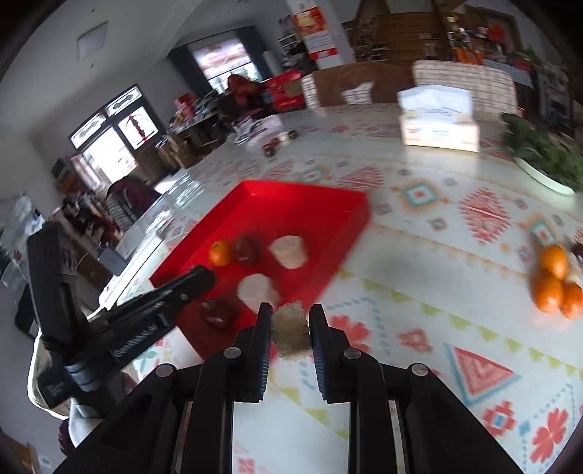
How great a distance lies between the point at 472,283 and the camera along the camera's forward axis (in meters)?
0.152

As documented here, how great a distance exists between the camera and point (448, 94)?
0.226 meters

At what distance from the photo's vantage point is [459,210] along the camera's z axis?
204 mm

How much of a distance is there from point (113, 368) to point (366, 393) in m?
0.121

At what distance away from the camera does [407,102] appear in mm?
280

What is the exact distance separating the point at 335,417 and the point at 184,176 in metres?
0.838

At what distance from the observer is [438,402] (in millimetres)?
47

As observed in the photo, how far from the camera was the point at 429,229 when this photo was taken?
0.682 feet

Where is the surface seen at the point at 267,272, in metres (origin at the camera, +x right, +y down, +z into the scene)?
(-0.024, 0.024, 0.256)

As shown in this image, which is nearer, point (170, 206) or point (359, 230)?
point (359, 230)

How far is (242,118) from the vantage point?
2.951 metres

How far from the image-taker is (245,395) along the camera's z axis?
0.214 feet

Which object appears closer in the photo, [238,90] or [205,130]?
[238,90]

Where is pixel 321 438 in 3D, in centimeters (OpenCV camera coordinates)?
(2.6, 14.2, 12.5)

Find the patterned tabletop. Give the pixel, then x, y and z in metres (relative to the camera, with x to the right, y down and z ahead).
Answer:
(437,328), at (0.122, 0.062, 0.146)

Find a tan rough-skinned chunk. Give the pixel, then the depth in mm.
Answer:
[289, 334], 114 mm

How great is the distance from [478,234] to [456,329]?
113 millimetres

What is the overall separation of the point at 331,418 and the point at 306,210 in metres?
0.250
